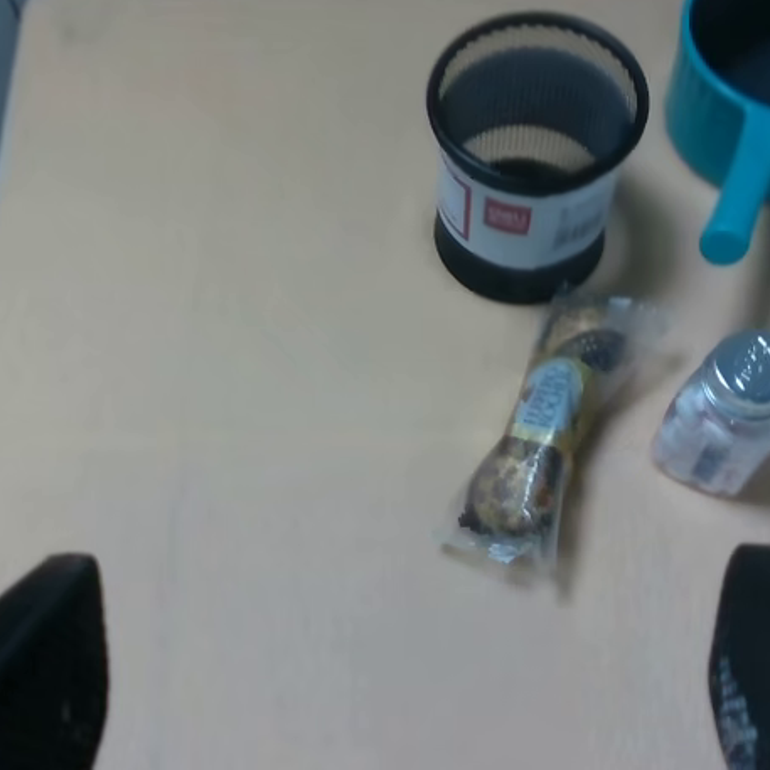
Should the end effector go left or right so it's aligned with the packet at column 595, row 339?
right
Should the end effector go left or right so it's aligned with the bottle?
right
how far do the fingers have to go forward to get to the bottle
about 24.3 centimeters
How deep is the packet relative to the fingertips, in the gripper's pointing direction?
about 29.8 centimeters
